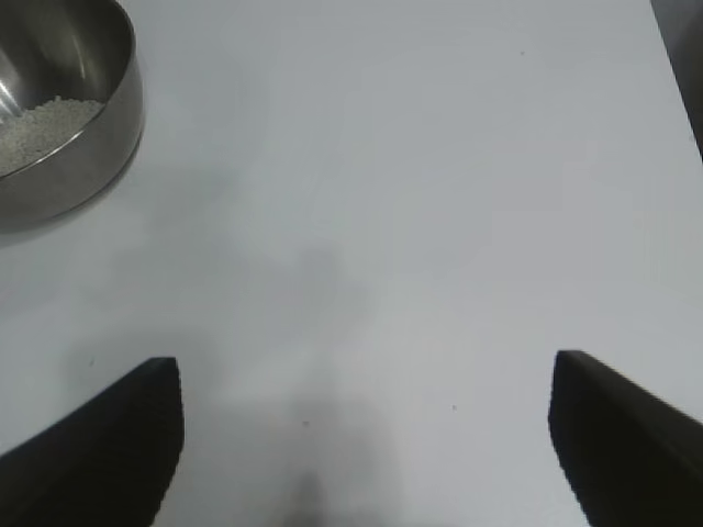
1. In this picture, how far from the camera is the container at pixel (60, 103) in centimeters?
41.6 cm
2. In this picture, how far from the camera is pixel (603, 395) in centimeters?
9.9 cm
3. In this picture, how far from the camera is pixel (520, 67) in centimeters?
46.6 cm
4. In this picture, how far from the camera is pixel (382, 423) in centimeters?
30.9 cm
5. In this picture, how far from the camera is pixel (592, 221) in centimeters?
37.8 cm
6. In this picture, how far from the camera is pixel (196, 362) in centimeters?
32.8 cm
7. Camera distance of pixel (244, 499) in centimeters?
28.8 cm
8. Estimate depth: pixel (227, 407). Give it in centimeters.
31.4 cm
